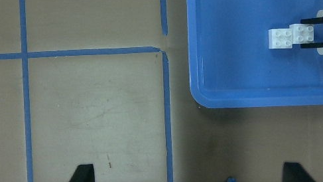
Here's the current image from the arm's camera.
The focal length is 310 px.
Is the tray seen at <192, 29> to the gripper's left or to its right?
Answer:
Right.
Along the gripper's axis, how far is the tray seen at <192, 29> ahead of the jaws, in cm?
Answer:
33.7 cm.
